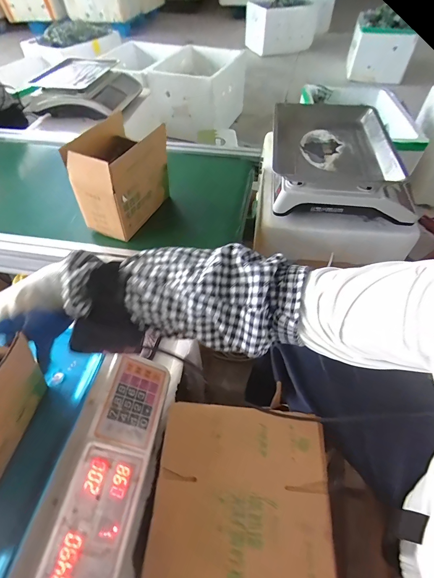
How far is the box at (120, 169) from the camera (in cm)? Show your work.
Endpoints: (118, 112), (119, 240)
True size ≈ 27.1 cm
Size in the image = √((119 − 118)² + (240 − 112)²) = 128 px
Focal length ≈ 300 px
Distance from the camera = focal length × true size / size in the image = 300 × 27.1 / 128 = 63.5 cm
